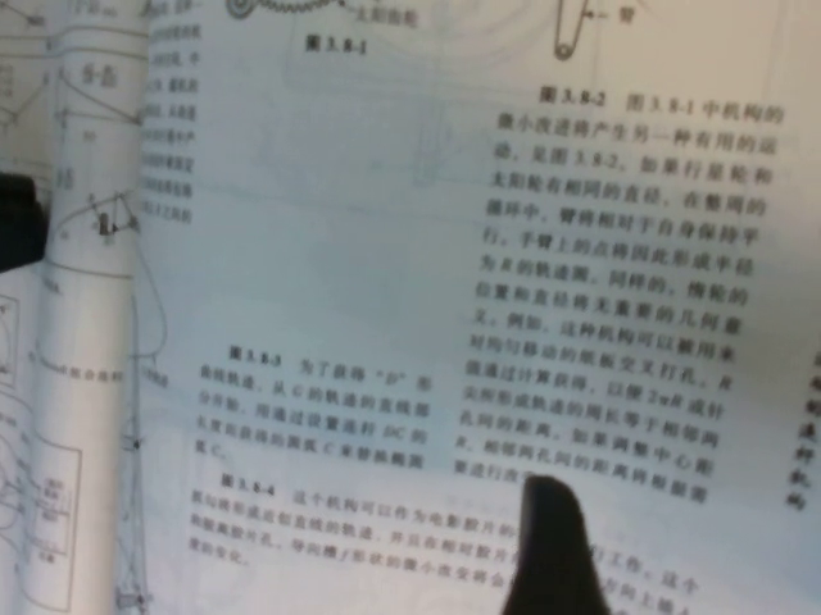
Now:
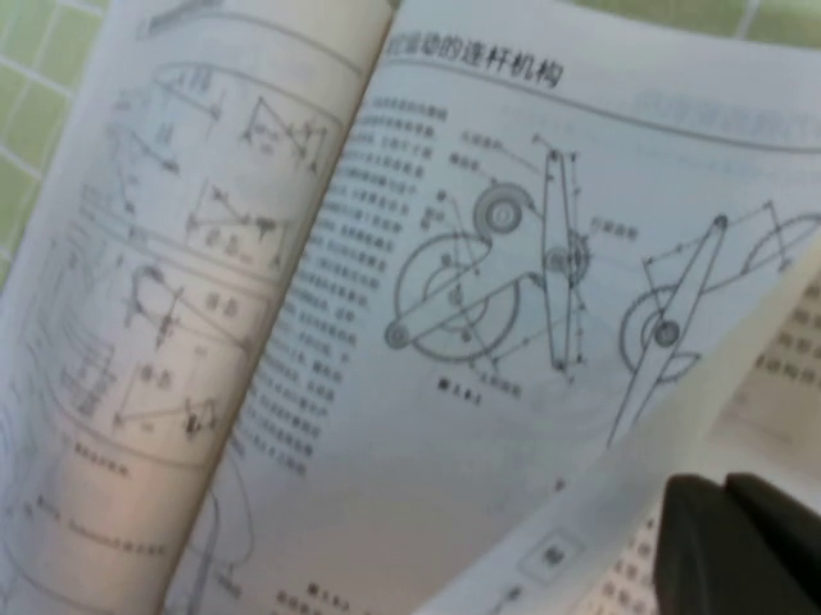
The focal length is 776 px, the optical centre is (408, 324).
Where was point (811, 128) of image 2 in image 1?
out of view
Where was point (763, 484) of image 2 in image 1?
on the gripper
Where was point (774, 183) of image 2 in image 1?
out of view
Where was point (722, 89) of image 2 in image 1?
out of view
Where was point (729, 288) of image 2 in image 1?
out of view
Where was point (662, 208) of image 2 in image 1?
out of view
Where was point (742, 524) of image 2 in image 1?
on the gripper
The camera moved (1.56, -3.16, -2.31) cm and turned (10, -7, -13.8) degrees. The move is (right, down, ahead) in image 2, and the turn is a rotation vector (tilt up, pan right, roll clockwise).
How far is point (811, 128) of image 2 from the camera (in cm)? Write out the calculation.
Match in image 1: out of view, so can't triangulate
Depth ≈ 15.0 cm
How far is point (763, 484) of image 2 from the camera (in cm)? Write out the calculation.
Match in image 1: it moves with the camera, so can't triangulate
Depth ≈ 11.2 cm
